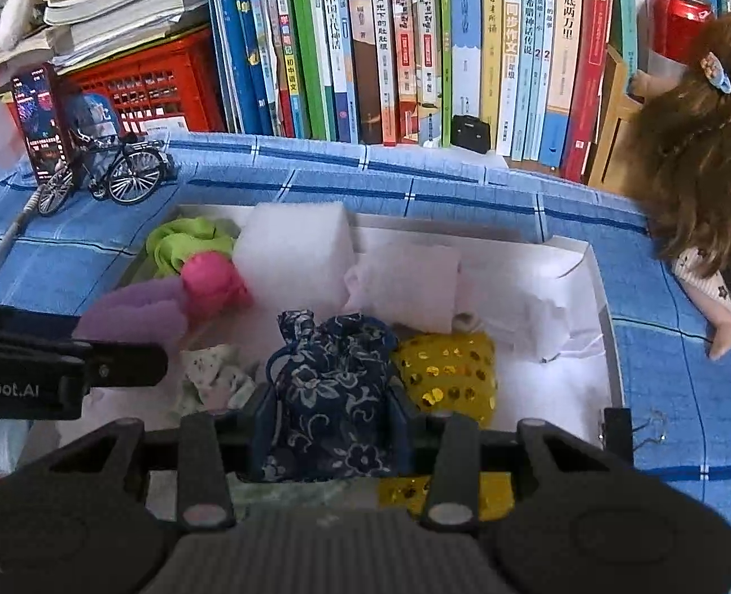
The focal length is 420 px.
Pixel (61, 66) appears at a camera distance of 32 cm.
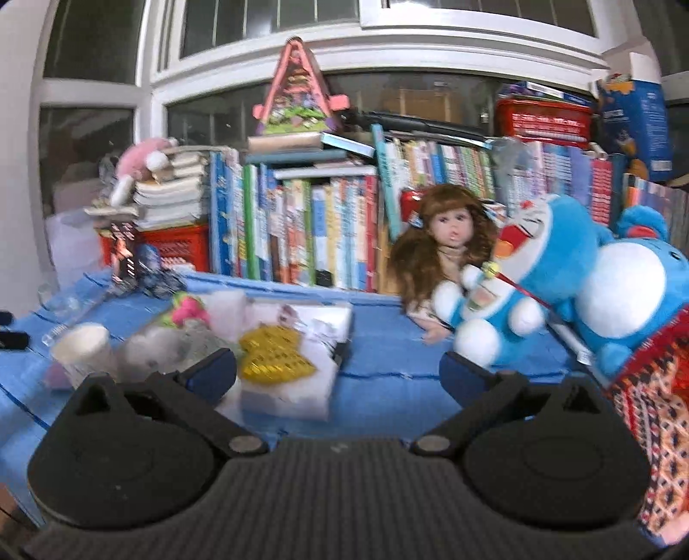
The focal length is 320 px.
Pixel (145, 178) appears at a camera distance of 64 cm.
